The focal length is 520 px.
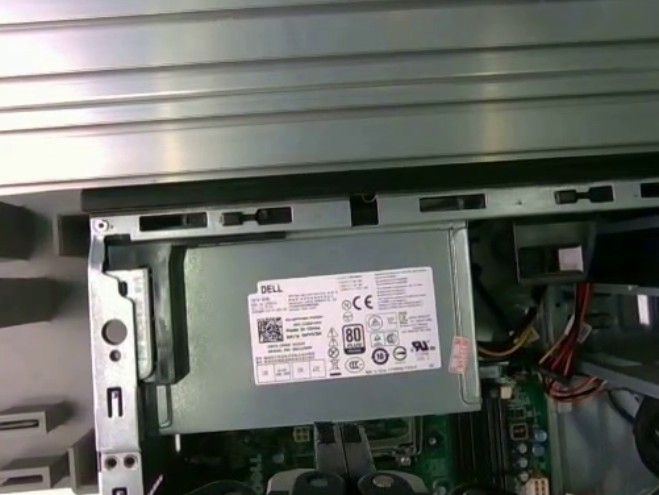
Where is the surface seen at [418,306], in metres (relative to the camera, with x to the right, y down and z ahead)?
(0.037, 0.024, 0.219)

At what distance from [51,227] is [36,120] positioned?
0.081 metres

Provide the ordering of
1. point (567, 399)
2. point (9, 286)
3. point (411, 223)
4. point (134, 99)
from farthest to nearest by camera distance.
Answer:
point (134, 99) → point (567, 399) → point (9, 286) → point (411, 223)

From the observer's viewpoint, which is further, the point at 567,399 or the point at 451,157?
the point at 451,157

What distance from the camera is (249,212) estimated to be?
20.7 cm

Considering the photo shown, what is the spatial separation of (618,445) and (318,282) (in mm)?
300

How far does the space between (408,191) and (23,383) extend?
0.307 meters

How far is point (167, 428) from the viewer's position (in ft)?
0.692

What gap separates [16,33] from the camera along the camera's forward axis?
370 millimetres

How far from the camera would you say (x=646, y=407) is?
320 millimetres

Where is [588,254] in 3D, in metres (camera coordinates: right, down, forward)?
(0.110, 0.003, 0.225)

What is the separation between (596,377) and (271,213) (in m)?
0.236

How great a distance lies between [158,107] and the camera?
0.374m

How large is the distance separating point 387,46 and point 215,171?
0.157 meters

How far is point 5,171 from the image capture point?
1.197 ft

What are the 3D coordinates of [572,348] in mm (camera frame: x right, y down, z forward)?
(149, 62, 325)

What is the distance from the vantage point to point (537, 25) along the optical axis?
394 mm

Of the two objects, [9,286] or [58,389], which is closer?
[9,286]

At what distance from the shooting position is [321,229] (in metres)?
0.210

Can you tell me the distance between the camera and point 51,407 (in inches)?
13.45

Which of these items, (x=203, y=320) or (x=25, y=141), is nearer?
(x=203, y=320)

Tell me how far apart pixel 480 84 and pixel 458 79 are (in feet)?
0.056

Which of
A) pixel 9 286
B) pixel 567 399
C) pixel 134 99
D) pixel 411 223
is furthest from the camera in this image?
pixel 134 99
